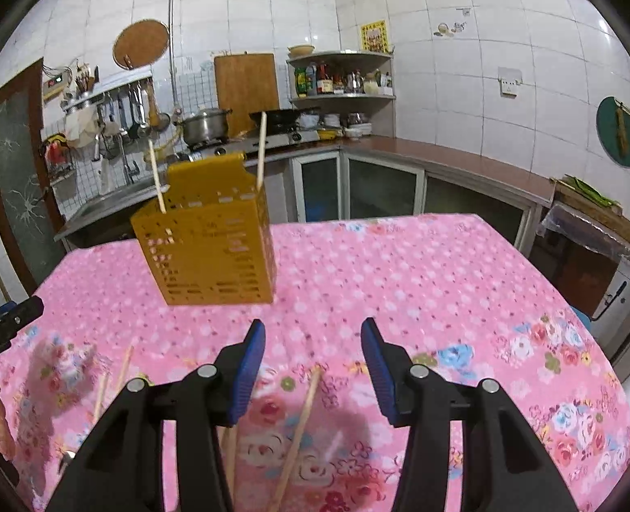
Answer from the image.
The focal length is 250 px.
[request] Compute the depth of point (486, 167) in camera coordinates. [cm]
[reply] I'd estimate 88.5 cm.
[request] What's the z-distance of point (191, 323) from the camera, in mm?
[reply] 266 mm, roughly.
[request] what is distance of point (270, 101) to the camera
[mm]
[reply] It's 1491 mm away.
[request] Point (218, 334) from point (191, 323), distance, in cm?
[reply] ~4.4 cm
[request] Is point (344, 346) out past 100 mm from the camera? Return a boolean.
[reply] True
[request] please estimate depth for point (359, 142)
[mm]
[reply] Estimated at 1371 mm.
